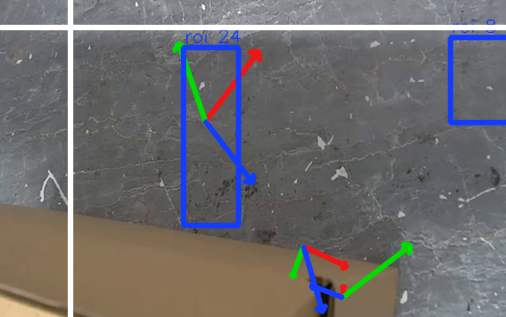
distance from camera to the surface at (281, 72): 32.1cm
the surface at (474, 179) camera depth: 25.0cm
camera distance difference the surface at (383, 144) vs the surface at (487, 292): 4.3cm
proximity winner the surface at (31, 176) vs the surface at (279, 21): the surface at (279, 21)
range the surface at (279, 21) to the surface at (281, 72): 4.2cm
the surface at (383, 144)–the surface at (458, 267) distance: 8.3cm
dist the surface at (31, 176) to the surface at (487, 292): 36.2cm
